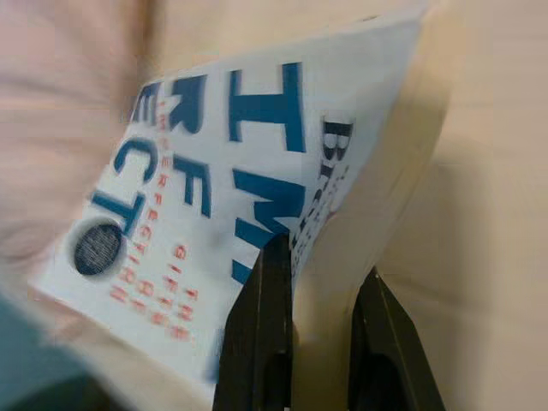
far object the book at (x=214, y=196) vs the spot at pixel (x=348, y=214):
the book at (x=214, y=196)
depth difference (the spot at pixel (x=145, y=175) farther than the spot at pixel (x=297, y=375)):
8.0 centimeters
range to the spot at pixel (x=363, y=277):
7.5 centimeters
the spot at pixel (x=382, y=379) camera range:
6.5 centimeters
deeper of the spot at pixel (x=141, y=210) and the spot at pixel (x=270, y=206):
the spot at pixel (x=141, y=210)
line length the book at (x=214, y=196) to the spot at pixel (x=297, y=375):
7.2 centimeters
